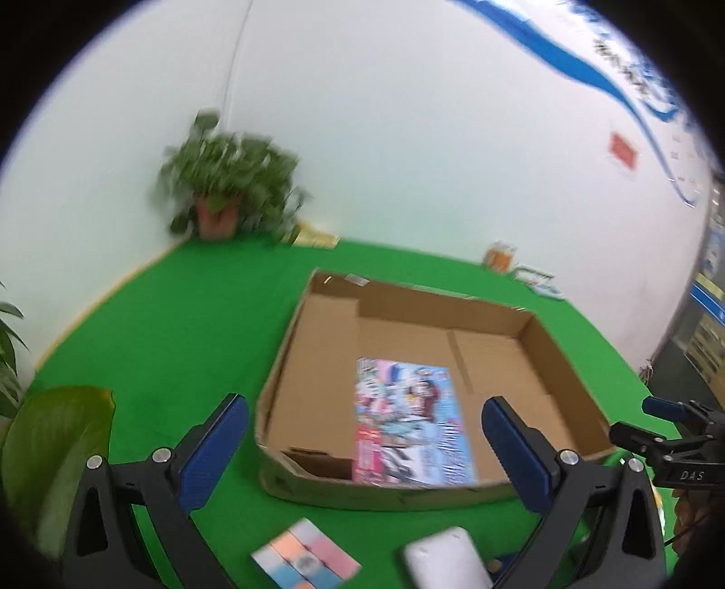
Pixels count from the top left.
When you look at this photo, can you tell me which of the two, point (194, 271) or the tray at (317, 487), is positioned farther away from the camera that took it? point (194, 271)
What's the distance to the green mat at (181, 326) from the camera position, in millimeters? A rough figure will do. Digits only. 414
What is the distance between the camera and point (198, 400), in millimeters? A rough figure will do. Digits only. 303
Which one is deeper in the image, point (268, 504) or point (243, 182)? point (243, 182)
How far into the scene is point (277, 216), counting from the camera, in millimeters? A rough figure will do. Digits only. 815
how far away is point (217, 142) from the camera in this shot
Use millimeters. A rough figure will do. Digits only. 574
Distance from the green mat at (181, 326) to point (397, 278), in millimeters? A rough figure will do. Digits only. 530
